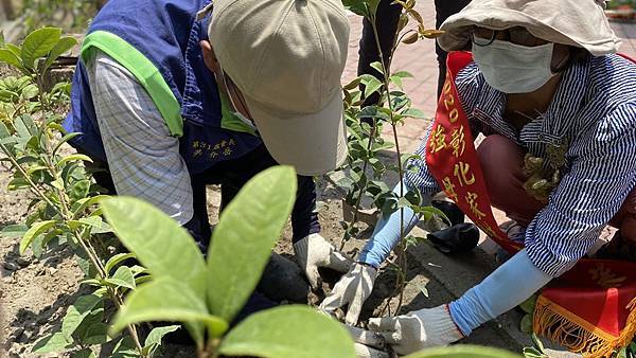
(1) Now determine: the black shoe at (x=456, y=238) or the white face mask at (x=514, y=66), which is farther from the camera?
Solution: The black shoe
